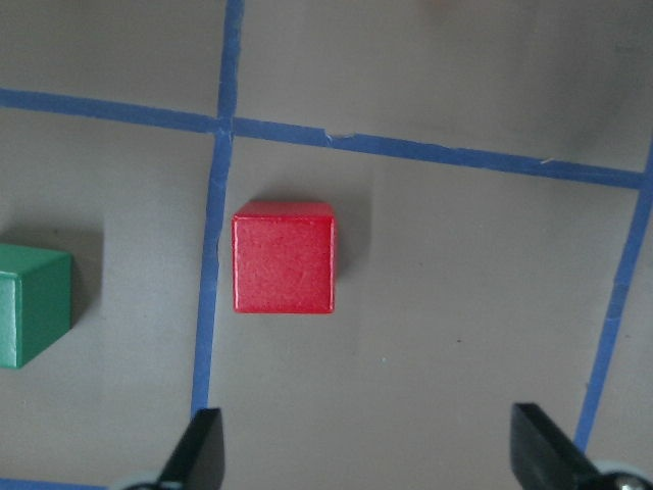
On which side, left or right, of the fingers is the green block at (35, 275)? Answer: Left, no doubt.
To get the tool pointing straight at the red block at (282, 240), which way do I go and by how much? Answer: You'd go 34mm left and 52mm up.
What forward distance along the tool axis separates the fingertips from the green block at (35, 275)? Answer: 82mm forward.
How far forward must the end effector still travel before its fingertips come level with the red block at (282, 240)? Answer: About 72mm, forward only.
